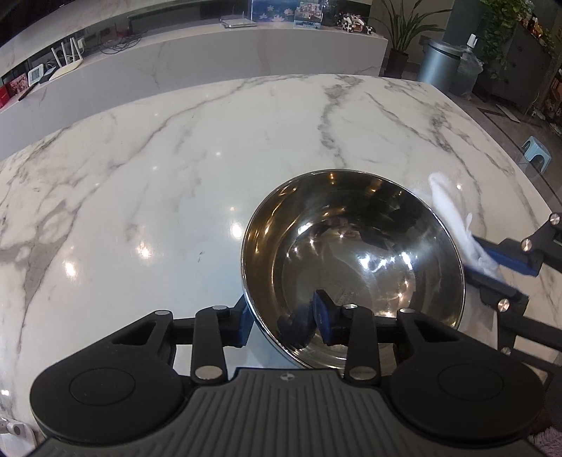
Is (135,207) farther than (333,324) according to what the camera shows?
Yes

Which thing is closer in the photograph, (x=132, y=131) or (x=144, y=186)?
(x=144, y=186)

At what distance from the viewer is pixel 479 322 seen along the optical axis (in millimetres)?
186

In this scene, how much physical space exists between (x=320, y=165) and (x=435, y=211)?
0.478 ft

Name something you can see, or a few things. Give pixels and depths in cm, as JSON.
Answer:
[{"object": "bowl", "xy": [351, 246], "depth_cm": 17.3}]

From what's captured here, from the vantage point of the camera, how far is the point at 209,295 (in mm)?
186

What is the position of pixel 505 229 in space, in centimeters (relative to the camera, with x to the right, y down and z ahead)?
(28.8, -0.7, 25.5)

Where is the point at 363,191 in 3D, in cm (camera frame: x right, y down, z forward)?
(5.2, -2.9, 17.0)

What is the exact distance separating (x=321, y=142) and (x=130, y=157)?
0.757ft

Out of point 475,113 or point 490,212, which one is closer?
point 490,212

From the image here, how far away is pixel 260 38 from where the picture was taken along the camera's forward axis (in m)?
1.02

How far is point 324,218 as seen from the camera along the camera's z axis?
0.17 m

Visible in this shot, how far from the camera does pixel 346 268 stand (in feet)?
0.55

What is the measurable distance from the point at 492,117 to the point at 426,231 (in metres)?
2.31

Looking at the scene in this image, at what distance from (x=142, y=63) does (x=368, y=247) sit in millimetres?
1329

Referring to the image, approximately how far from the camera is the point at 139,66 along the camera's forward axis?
91.8 cm

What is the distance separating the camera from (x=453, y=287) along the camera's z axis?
133 mm

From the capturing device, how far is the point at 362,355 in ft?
0.22
